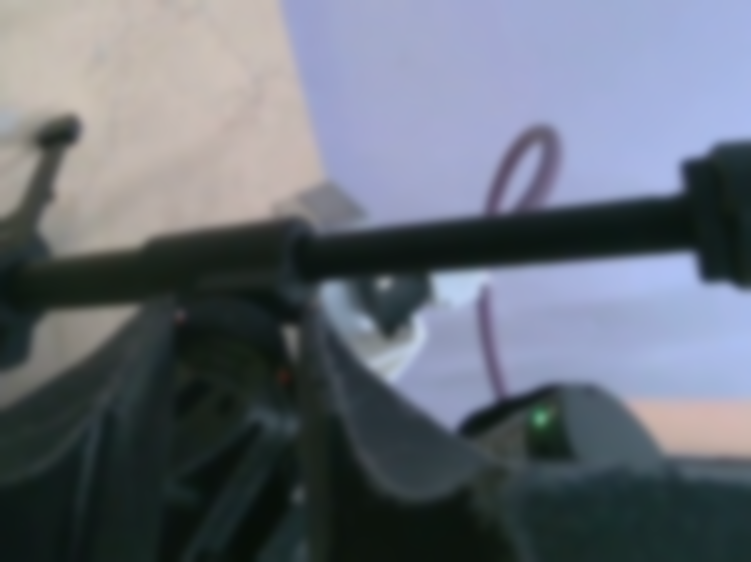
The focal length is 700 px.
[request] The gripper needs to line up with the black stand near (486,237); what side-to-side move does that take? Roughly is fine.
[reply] 0.05 m right
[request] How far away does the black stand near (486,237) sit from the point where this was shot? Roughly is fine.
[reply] 0.13 m
